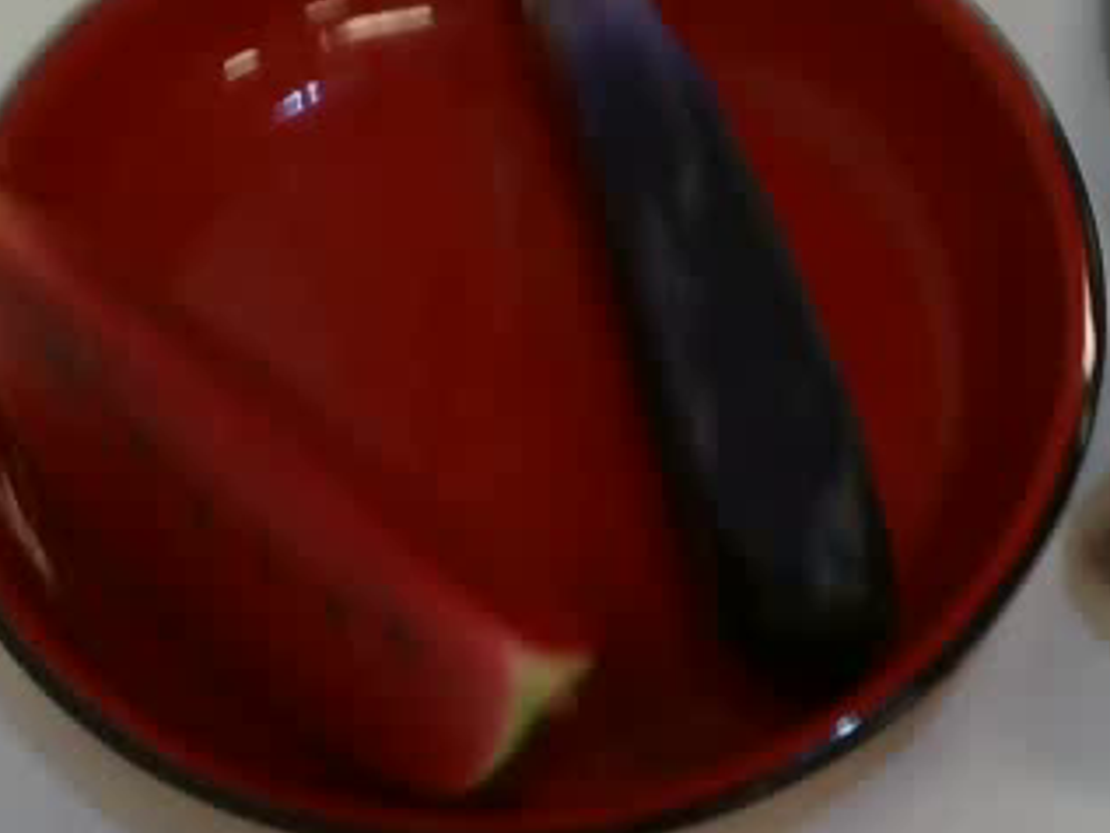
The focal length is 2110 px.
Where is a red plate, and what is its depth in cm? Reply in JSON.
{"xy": [295, 131], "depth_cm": 49.6}
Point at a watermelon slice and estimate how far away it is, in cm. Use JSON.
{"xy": [169, 463], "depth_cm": 39.0}
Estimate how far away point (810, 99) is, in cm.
49.3
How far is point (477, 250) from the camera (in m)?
0.48
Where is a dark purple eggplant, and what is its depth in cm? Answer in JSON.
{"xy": [761, 446], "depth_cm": 41.9}
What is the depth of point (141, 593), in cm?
43.0
